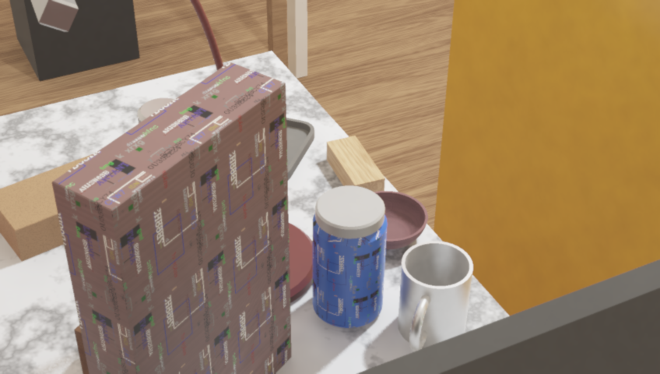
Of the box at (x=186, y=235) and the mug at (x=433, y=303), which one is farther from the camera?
the mug

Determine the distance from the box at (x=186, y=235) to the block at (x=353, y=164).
18.5 in

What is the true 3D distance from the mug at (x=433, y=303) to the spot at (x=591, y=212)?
20.5 in

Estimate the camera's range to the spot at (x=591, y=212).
56.4 in

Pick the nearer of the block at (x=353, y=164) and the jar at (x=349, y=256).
the jar

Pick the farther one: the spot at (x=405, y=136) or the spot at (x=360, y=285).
the spot at (x=405, y=136)

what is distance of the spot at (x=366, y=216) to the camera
38.6 in

